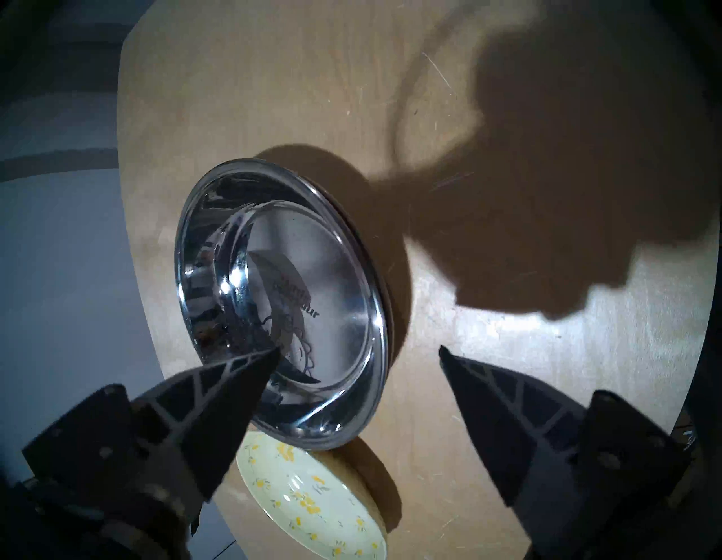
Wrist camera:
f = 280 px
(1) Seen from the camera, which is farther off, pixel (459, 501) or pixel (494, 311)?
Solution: pixel (459, 501)
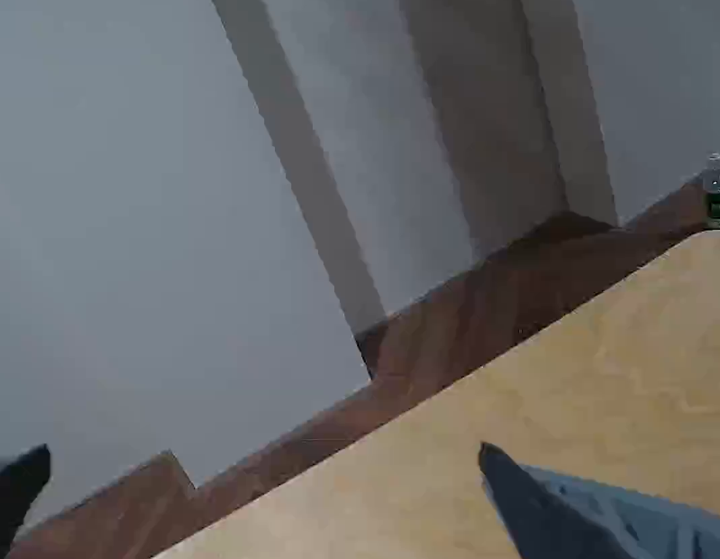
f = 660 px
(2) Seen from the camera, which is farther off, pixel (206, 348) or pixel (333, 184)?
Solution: pixel (333, 184)
